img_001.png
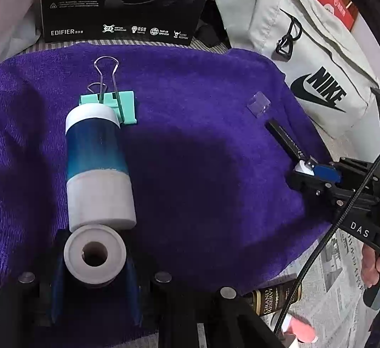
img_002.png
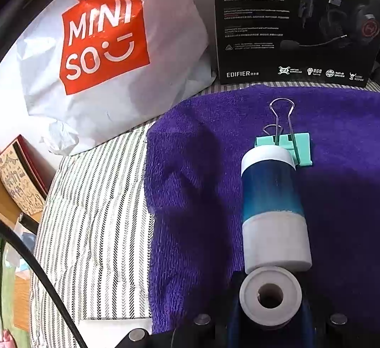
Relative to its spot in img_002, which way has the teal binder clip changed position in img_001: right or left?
left
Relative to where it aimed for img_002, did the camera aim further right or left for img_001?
right
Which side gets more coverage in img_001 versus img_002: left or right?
right
